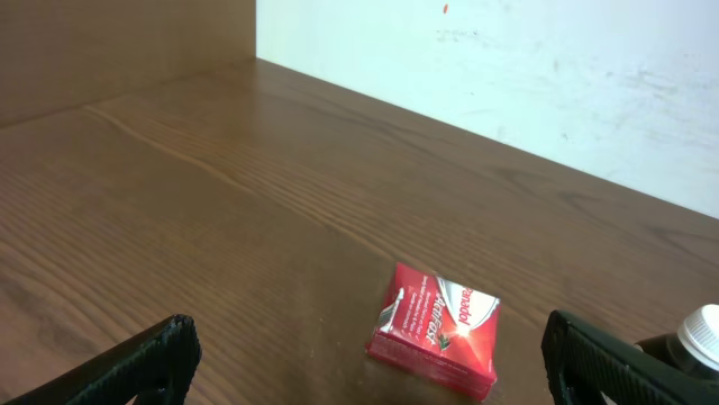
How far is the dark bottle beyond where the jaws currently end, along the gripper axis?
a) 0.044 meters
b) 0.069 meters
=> b
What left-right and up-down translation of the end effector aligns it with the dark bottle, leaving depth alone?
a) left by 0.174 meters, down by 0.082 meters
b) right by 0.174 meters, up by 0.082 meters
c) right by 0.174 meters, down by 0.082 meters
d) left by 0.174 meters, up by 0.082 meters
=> c
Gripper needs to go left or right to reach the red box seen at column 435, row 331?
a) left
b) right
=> b
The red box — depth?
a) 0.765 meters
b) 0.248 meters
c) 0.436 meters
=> b
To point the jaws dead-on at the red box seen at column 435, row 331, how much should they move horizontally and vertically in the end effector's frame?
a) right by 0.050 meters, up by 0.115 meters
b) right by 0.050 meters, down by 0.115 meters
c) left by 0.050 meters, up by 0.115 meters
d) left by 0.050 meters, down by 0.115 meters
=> b
